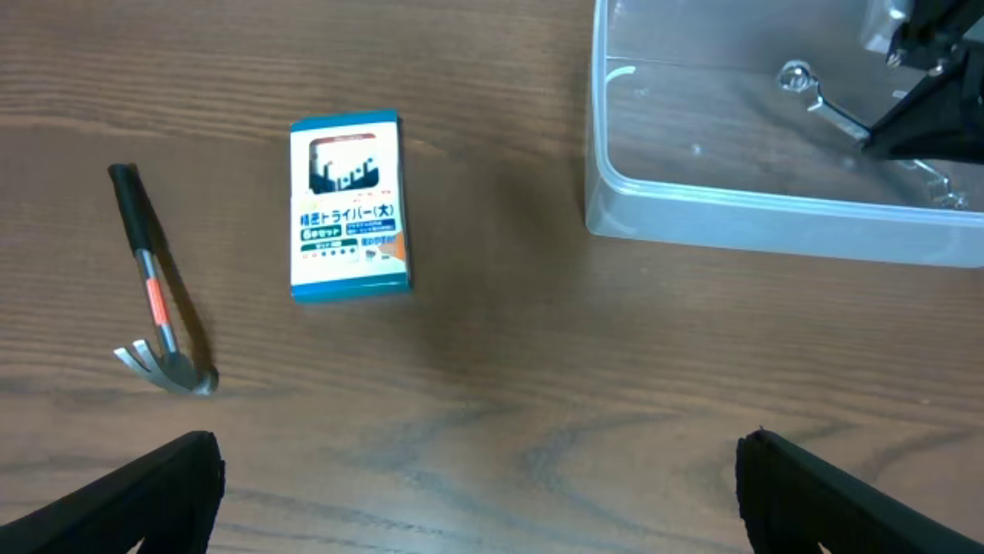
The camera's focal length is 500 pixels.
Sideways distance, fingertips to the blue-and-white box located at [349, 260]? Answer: I'd say 96 mm to the left.
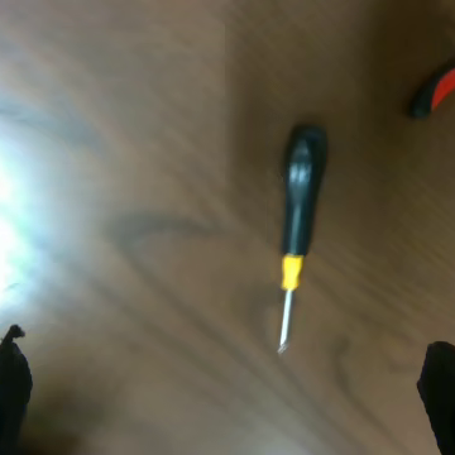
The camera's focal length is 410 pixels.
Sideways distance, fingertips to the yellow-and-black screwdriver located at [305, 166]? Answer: I'd say 46 mm to the right.
